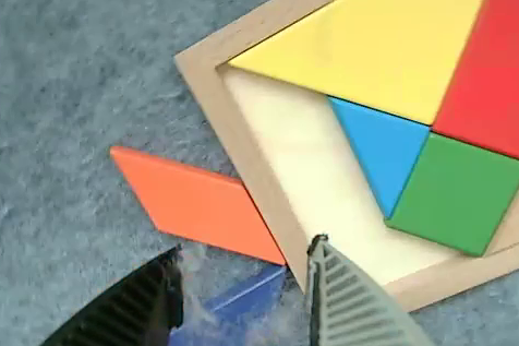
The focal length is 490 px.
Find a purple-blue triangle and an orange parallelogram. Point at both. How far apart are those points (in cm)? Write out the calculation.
Purple-blue triangle: at (216, 339), depth: about 18.9 cm
Orange parallelogram: at (192, 203), depth: about 17.3 cm
Difference in the image plane: about 5.3 cm
Depth difference = 18.9 - 17.3 = 1.6 cm
Total distance = sqrt(difference in the image plane^2 + depth difference^2) = sqrt(5.3^2 + 1.6^2) = 5.5 cm
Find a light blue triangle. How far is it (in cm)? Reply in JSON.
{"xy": [386, 141], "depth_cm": 16.2}
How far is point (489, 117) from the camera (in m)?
0.156
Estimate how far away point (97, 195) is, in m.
0.186
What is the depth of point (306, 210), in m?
0.178
